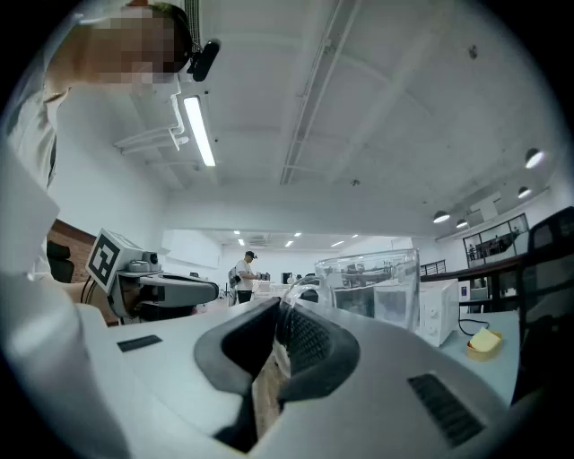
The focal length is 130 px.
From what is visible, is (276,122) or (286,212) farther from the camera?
(286,212)

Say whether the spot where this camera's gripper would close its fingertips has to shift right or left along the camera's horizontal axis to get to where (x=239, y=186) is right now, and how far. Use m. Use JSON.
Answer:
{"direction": "left", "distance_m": 1.161}

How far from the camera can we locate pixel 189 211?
111.48 inches

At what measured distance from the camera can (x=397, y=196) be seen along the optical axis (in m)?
3.871

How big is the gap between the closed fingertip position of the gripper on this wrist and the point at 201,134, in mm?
2100

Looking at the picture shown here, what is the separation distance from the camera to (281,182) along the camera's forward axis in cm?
326.2

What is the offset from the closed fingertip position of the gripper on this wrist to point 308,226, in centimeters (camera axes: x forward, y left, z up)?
(313.0, -54.8, 10.6)

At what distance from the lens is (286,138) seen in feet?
6.974

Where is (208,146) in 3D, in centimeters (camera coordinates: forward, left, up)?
(158.0, 109.9, 115.7)

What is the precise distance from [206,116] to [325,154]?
7.842 feet

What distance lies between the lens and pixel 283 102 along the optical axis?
1.615m

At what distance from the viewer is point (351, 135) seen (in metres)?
2.179

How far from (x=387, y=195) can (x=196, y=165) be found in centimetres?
522.4

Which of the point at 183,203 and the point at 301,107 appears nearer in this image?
the point at 301,107

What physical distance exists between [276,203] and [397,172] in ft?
11.151

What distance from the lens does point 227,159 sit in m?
2.601

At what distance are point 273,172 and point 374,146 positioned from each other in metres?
2.319

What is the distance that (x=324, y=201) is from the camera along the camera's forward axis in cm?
342.3

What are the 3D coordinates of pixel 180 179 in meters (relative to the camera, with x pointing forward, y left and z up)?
(2.622, 2.505, 1.158)

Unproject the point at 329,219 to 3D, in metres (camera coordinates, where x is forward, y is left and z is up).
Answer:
(3.358, -1.099, 0.240)

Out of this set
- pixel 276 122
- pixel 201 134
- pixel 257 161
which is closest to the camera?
pixel 201 134

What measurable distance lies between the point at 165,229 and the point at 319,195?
402.8cm

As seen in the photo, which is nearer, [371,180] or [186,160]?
[186,160]

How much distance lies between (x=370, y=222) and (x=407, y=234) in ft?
6.030

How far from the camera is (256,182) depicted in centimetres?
323.9

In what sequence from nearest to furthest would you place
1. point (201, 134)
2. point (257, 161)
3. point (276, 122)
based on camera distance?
1. point (201, 134)
2. point (276, 122)
3. point (257, 161)
